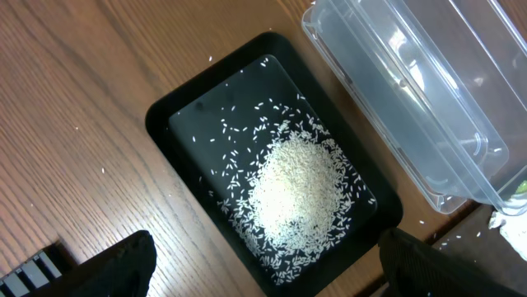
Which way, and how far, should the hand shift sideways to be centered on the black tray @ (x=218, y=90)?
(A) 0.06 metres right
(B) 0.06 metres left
B
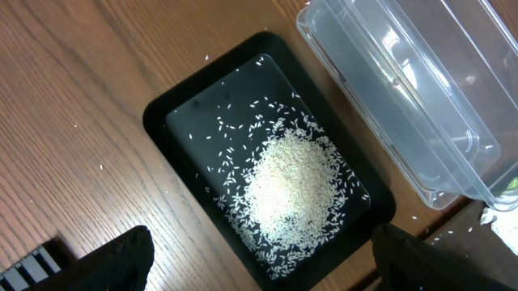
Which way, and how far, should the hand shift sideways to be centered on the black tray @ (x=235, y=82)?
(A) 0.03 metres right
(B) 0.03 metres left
B
